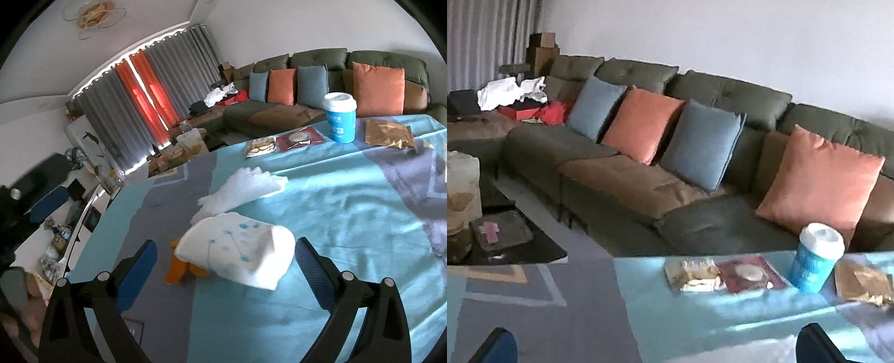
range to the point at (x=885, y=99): 1.46 metres
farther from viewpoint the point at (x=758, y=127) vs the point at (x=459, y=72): the point at (x=459, y=72)
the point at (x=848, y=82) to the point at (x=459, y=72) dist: 3.43 metres
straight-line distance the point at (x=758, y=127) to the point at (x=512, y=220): 1.19 metres
